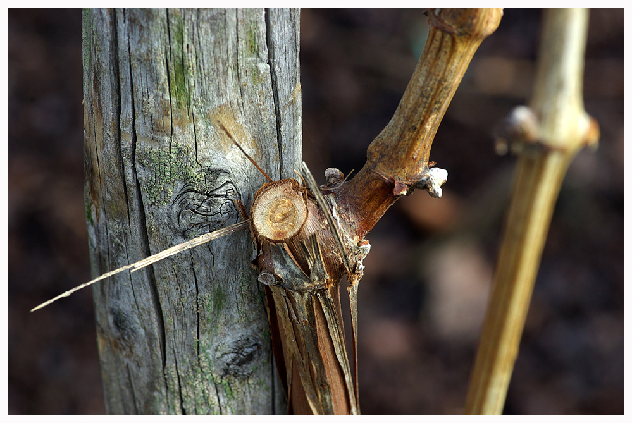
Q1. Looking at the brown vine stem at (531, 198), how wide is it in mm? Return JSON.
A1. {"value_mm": 13}

